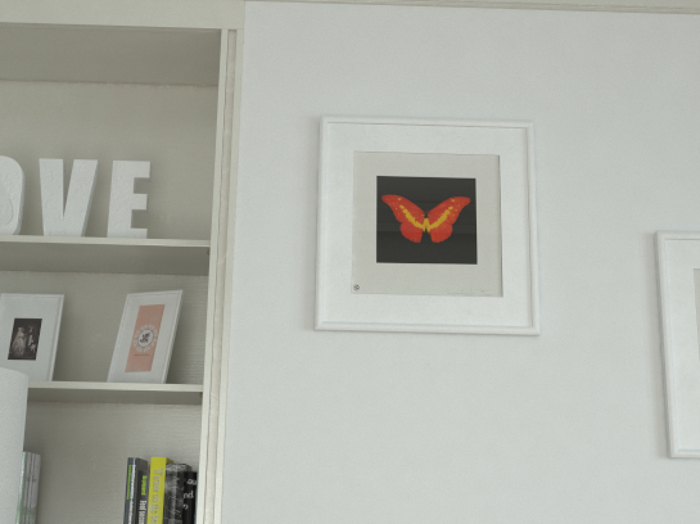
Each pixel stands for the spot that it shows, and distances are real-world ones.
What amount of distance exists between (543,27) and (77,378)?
4.69 ft

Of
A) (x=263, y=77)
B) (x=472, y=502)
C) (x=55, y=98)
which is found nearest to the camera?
(x=472, y=502)

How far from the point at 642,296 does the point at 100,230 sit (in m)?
1.36

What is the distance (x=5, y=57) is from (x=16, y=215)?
0.46m

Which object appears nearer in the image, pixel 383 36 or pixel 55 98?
pixel 383 36

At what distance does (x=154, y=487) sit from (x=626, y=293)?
1.14m

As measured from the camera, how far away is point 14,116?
2.99 meters

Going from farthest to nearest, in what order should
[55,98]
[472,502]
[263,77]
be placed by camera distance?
1. [55,98]
2. [263,77]
3. [472,502]

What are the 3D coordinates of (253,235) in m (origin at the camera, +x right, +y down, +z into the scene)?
(-0.22, -0.06, 2.56)

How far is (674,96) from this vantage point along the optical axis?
8.78ft

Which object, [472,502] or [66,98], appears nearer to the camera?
[472,502]

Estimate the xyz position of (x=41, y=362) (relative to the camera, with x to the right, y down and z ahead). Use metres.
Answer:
(-0.72, 0.23, 2.67)

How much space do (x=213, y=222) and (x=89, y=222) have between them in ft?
1.74

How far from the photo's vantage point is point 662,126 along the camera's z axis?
2659mm

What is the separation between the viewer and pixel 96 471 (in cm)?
281

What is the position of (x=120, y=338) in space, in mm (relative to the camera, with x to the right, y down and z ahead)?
(-537, 177, 2671)

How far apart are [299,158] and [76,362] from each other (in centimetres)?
79

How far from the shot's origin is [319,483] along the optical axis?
2453mm

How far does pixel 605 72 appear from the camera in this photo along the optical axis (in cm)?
268

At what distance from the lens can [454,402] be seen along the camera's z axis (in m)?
2.50

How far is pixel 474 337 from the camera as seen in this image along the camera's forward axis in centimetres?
253

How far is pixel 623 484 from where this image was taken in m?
2.48
